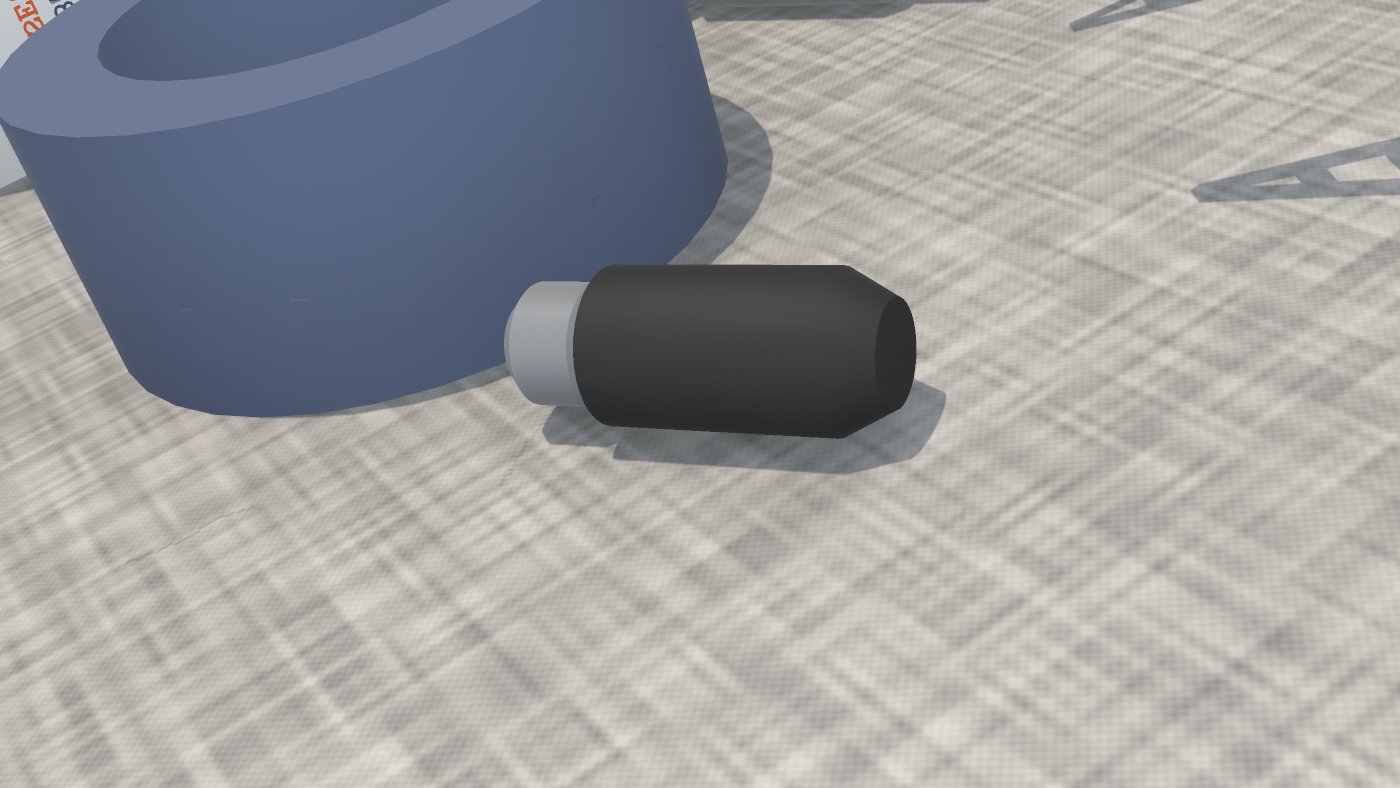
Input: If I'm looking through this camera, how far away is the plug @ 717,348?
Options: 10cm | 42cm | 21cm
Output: 21cm
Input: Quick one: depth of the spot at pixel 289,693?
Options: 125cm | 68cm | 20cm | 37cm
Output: 20cm
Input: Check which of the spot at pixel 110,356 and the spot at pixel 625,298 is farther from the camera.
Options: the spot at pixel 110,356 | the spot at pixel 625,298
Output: the spot at pixel 110,356
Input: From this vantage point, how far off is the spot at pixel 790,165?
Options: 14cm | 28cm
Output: 28cm
